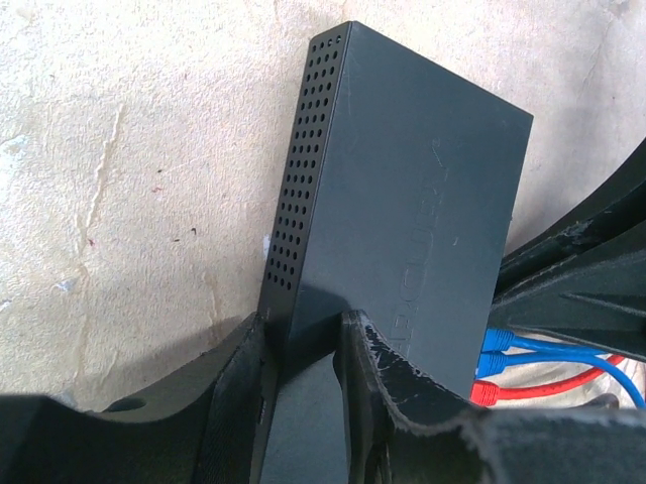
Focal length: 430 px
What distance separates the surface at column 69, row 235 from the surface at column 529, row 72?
0.217 meters
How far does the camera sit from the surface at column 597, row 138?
0.258 meters
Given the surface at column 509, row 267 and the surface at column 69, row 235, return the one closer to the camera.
the surface at column 69, row 235
